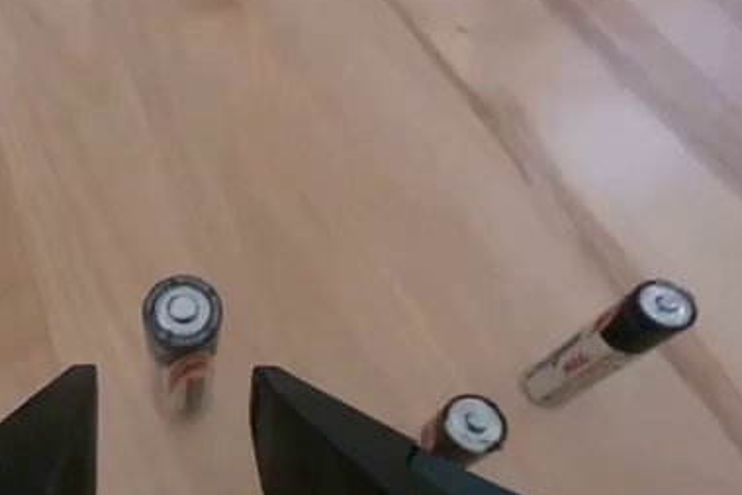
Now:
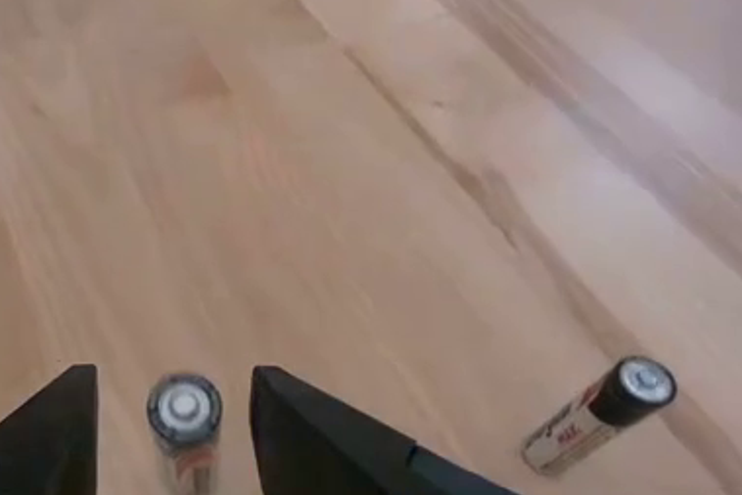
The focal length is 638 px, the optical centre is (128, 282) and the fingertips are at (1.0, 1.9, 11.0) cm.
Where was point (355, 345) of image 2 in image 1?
[357, 270]
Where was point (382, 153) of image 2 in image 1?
[397, 77]
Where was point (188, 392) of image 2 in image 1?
[187, 295]
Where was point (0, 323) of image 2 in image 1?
out of view
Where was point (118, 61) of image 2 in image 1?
out of view
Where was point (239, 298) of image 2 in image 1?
[241, 217]
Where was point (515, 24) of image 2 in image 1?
out of view
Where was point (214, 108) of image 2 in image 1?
[224, 23]
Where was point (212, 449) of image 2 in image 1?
[208, 358]
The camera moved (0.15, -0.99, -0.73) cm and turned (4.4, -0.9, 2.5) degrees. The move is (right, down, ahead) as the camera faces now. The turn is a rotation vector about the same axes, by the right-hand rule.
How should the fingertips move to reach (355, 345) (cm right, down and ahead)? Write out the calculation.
Match in image 1: (357, 270)
Lens distortion: small
Corrected for the turn = (357, 270) rotated by (-4.4, 0.9, -2.5) degrees = (369, 309)
Disparity in y = 309 - 345 = -36 px
Pixels from centre = 309 - 282 = 27 px
Depth = (focal length * move down - pixels from centre * move ahead) / disparity = (638 * (-0.99) - 27 * (-0.73)) / (-36) = (-631.62 - (-19.71)) / (-36) = -611.91 / (-36) = 17.0 cm
Right of the camera = (x - centre x) * depth / focal length = (355 - 128) * 17.0 / 638 = 6.0 cm
Down from the camera = (y - centre y) * depth / focal length = (345 - 282) * 17.0 / 638 = 1.7 cm
Offset = (right, down, depth) - fingertips = (6.0, 1.7, 17.0) - (1.0, 1.9, 11.0) = (5.0, -0.2, 6.0) cm
Is that point where the fingertips would close? no
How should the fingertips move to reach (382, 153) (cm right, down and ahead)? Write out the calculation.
Match in image 1: (397, 77)
Lens distortion: small
Corrected for the turn = (397, 77) rotated by (-4.4, 0.9, -2.5) degrees = (395, 117)
Disparity in y = 117 - 153 = -36 px
Pixels from centre = 117 - 282 = -165 px
Depth = (focal length * move down - pixels from centre * move ahead) / disparity = (638 * (-0.99) - (-165) * (-0.73)) / (-36) = (-631.62 - 120.45) / (-36) = -752.07 / (-36) = 20.9 cm
Right of the camera = (x - centre x) * depth / focal length = (382 - 128) * 20.9 / 638 = 8.3 cm
Down from the camera = (y - centre y) * depth / focal length = (153 - 282) * 20.9 / 638 = -4.2 cm
Offset = (right, down, depth) - fingertips = (8.3, -4.2, 20.9) - (1.0, 1.9, 11.0) = (7.3, -6.1, 9.9) cm
Is that point where the fingertips would close? no
